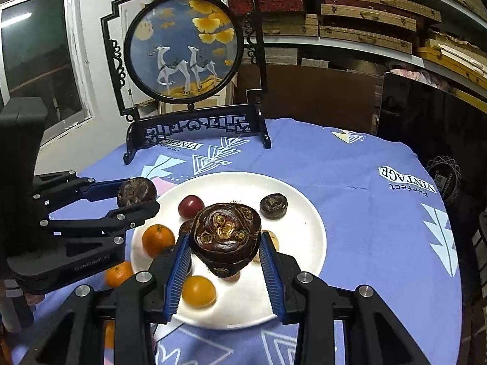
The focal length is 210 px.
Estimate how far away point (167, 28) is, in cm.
40.0
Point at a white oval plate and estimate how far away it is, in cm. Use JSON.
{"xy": [241, 305], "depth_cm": 20.5}
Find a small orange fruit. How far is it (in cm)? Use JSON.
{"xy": [198, 290], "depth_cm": 19.4}
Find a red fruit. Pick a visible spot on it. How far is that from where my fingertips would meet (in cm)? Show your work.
Where the fingertips would meet: pixel (227, 242), depth ≈ 12.9 cm
Red fruit: pixel (190, 205), depth ≈ 30.0 cm
Forward = object depth − fingertip depth = 30.0 − 12.9 = 17.1 cm
Right of the fingertips ≈ -5.1 cm
Down from the fingertips ≈ -0.6 cm
Total distance = √(forward² + right² + down²) = √(17.1² + (-5.1)² + (-0.6)²) = 17.9 cm
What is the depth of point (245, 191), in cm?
35.4
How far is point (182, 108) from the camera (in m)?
1.445
